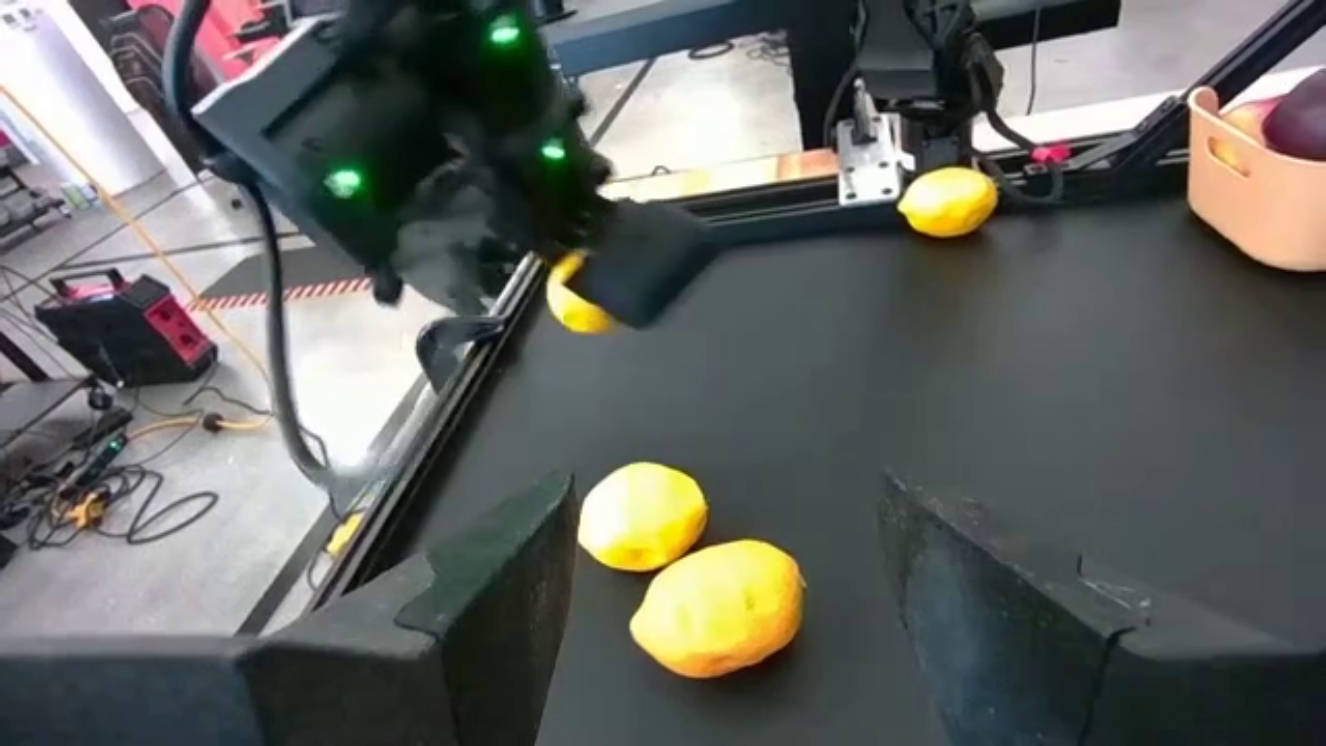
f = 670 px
1. How wide is the yellow fruit at x=715, y=620, for grasping purposes? Roughly is fine.
Approx. 5 centimeters
2. Tell which is farther away: the lemon at x=945, y=206 or the yellow fruit at x=715, y=620.
The lemon
3. Need to know how long the yellow fruit at x=715, y=620 is before moving on. Roughly is fine.
Approx. 8 centimeters
4. Q: distance between the lemon at x=945, y=206 and the yellow fruit at x=715, y=620? Roughly is fine.
Approx. 39 centimeters
